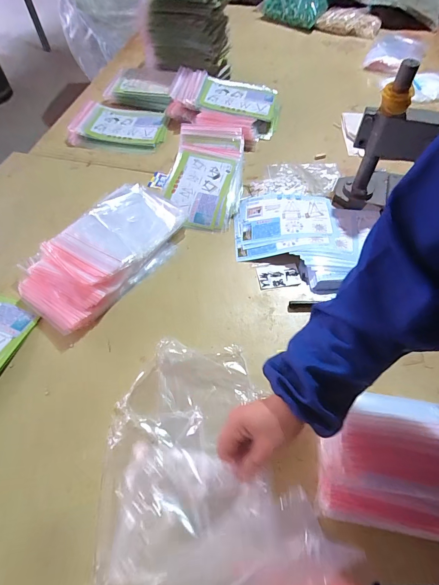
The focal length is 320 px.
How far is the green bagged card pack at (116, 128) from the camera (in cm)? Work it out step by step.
Edges: (71, 123), (166, 132)
Physical span ≈ 28.1 cm
Apparent span = √((166 − 71)² + (132 − 123)²) = 95 px
Distance = focal length × physical span / apparent span = 320 × 28.1 / 95 = 94.7 cm
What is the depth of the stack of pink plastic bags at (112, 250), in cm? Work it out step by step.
Edges: (34, 311), (161, 197)
Physical span ≈ 36.3 cm
Apparent span = √((161 − 34)² + (311 − 197)²) = 171 px
Distance = focal length × physical span / apparent span = 320 × 36.3 / 171 = 67.9 cm
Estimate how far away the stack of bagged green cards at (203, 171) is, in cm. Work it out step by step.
Edges: (204, 126), (204, 230)
Physical span ≈ 25.5 cm
Apparent span = 230 − 126 = 104 px
Distance = focal length × physical span / apparent span = 320 × 25.5 / 104 = 78.5 cm
